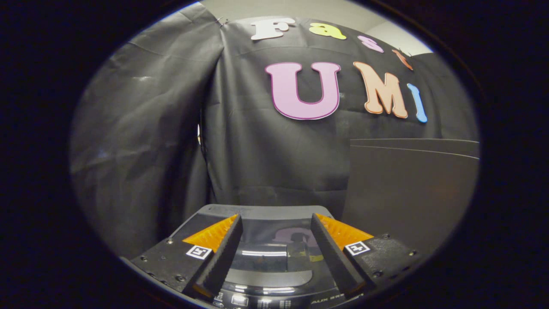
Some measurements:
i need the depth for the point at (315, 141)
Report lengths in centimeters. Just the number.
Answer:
49.8
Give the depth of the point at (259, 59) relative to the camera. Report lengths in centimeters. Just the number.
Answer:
46.0
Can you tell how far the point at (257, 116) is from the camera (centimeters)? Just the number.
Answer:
49.1
